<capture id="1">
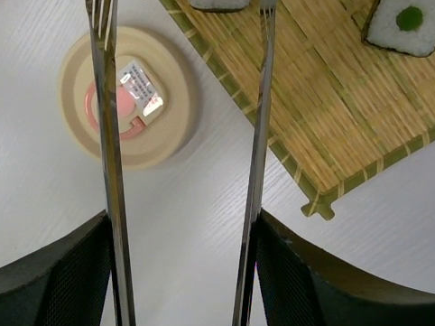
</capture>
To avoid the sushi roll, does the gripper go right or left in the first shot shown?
left
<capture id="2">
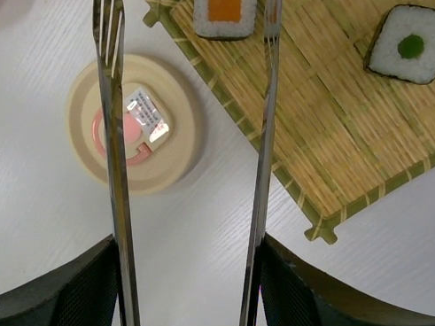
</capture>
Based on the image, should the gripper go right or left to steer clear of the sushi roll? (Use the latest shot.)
left
